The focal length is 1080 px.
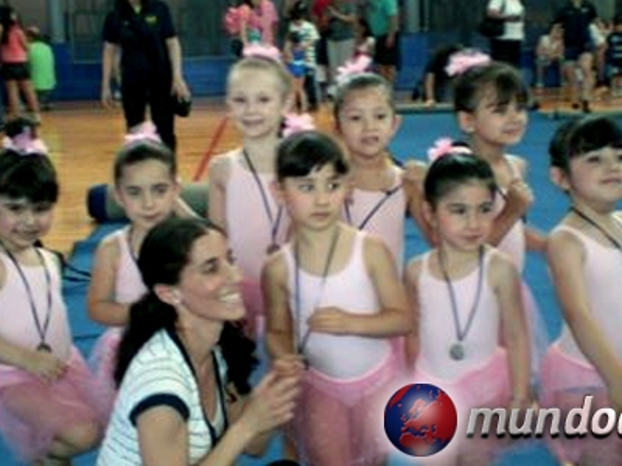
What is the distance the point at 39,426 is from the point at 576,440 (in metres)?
1.47

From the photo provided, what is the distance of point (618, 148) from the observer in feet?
9.11

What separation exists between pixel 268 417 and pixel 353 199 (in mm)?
1029

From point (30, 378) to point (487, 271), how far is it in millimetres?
1315

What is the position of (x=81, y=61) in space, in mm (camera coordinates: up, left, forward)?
(2760, 3681, 17429)

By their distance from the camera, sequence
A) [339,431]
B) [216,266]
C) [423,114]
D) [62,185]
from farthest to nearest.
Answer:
[423,114]
[62,185]
[339,431]
[216,266]

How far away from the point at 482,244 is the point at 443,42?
15420 millimetres

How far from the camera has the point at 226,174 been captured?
3.42 metres

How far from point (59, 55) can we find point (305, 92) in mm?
4880

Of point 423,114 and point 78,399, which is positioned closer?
point 78,399

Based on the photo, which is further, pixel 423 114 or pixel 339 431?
pixel 423 114

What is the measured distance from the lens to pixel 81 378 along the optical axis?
3.16m

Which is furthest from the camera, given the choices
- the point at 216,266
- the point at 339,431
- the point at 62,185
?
the point at 62,185

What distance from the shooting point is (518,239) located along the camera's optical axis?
3.23 m

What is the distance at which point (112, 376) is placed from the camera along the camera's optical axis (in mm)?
2823

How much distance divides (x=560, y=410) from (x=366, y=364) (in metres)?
0.54

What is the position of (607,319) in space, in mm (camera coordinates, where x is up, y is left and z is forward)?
(-228, -784, 2825)

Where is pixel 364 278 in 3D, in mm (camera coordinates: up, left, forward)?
(-123, -144, 2893)

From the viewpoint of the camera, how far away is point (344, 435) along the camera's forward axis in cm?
296

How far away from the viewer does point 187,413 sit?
2.28 m

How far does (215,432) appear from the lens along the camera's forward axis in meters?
2.45

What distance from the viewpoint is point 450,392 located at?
2854mm

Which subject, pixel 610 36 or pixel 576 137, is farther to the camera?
pixel 610 36
